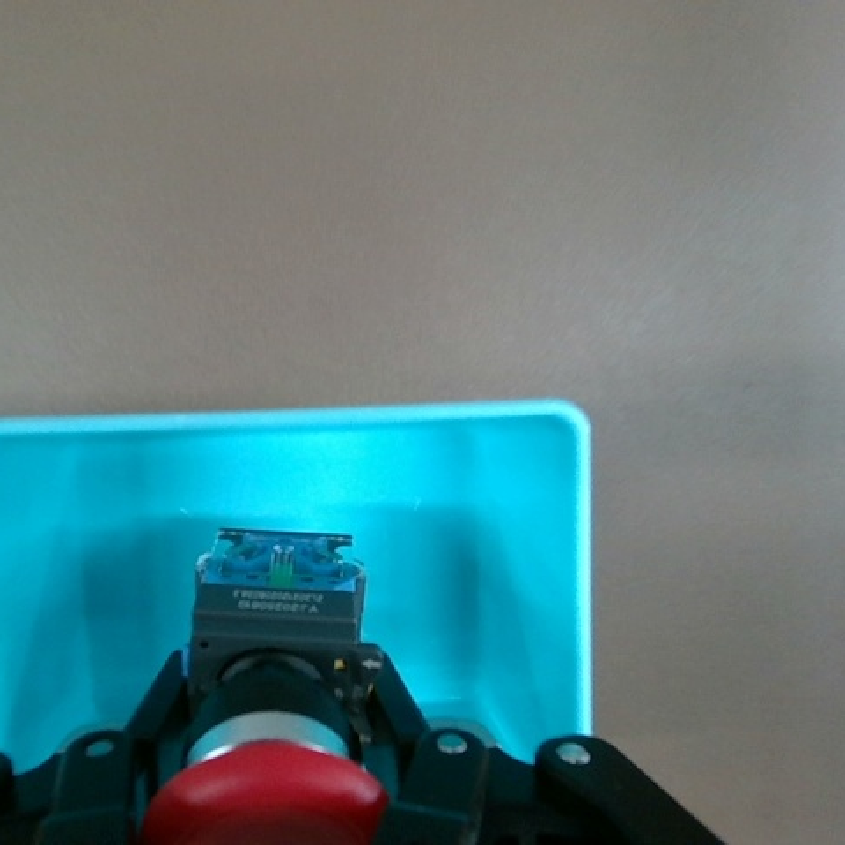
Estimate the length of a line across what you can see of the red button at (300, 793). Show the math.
Actual span ≈ 3.2 cm
Endpoints: (159, 793), (384, 793)
Span in pixels = 384 − 159 = 225 px
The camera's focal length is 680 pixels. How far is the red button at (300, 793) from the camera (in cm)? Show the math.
Distance = focal length × actual span / span in pixels = 680 × 3.2 / 225 = 9.7 cm
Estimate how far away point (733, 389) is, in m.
0.215
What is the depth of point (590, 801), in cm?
9.7
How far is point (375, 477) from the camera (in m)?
0.213
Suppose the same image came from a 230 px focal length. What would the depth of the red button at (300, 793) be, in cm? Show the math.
Distance = focal length × actual span / span in pixels = 230 × 3.2 / 225 = 3.3 cm
